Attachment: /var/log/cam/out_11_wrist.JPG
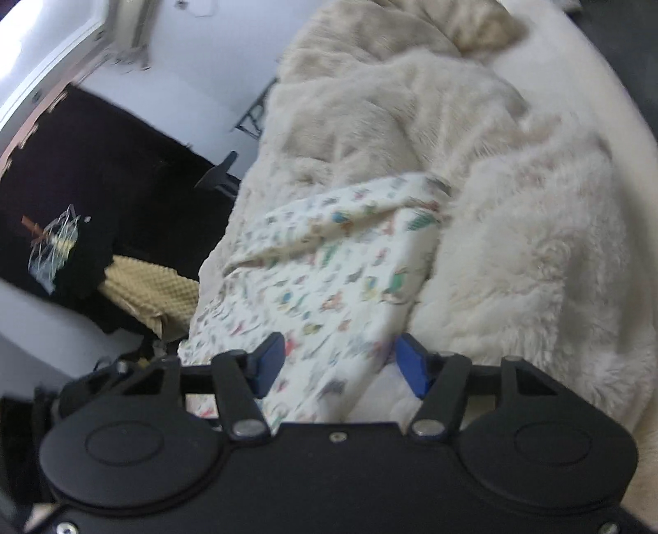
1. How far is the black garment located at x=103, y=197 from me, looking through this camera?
64.6 inches
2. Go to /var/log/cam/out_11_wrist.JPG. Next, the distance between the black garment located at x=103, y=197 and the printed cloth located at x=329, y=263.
86.8 inches
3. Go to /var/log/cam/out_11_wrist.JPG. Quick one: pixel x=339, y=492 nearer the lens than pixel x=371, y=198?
yes
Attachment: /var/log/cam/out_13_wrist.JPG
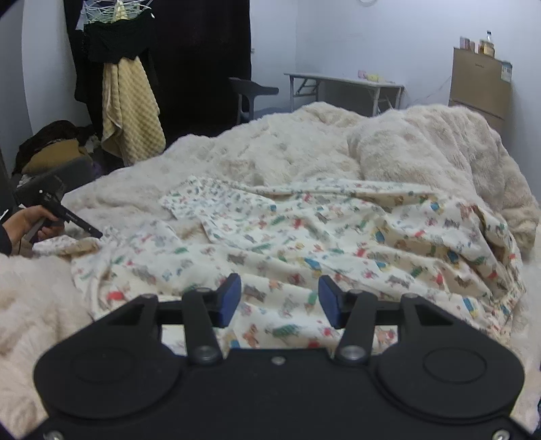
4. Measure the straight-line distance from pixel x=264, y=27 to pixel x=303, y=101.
35.1 inches
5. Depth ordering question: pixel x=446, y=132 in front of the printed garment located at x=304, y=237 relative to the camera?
no
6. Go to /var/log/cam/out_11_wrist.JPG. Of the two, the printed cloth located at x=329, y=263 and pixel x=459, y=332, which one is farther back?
the printed cloth located at x=329, y=263
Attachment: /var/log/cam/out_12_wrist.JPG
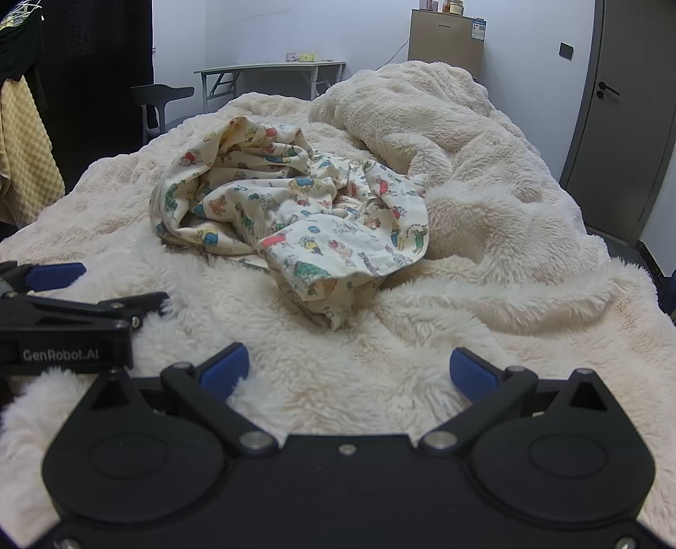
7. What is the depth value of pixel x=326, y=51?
65.6 inches
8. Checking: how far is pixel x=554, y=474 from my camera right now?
1.6 inches
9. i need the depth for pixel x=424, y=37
46.1 inches
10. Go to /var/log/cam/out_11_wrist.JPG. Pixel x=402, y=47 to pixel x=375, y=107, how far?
10.8 inches
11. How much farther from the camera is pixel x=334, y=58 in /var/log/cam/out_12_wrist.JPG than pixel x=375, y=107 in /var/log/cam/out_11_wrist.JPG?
53.5 inches
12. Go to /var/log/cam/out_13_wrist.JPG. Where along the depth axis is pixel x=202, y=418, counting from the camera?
1.4 inches
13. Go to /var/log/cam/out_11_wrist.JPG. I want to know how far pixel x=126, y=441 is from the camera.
1.8 inches
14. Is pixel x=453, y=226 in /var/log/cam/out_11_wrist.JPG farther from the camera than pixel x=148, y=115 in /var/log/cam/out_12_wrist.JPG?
no
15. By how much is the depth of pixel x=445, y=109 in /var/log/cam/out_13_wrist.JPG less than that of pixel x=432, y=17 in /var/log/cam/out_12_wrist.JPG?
25.2 inches
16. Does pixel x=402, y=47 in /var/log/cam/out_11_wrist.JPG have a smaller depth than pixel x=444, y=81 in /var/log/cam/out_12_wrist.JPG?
yes
